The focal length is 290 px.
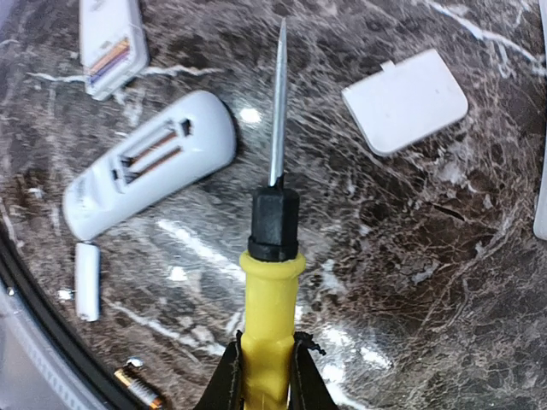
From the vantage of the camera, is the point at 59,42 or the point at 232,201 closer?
the point at 232,201

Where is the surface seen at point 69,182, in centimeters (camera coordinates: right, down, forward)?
(-16.2, -1.9, 20.5)

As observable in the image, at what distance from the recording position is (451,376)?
0.12 metres

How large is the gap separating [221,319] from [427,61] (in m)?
0.17

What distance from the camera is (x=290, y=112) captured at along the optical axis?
0.15 metres

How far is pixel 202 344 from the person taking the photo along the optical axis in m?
0.16

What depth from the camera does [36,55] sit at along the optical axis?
24.1cm

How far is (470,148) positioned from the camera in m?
0.12

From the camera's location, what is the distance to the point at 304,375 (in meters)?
0.07

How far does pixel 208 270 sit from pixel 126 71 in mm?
144

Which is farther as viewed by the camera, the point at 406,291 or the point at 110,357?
the point at 110,357

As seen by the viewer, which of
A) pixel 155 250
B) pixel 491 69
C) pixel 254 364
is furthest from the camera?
pixel 155 250

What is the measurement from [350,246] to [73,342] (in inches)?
10.00

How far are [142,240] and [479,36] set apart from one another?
9.34 inches

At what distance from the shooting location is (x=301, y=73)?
14.4 centimetres

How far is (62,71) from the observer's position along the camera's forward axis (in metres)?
0.22

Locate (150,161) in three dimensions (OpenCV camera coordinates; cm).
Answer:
(-6.4, -2.5, 15.4)

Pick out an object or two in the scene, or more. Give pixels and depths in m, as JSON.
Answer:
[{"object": "yellow-handled screwdriver", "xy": [269, 290], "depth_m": 0.076}]
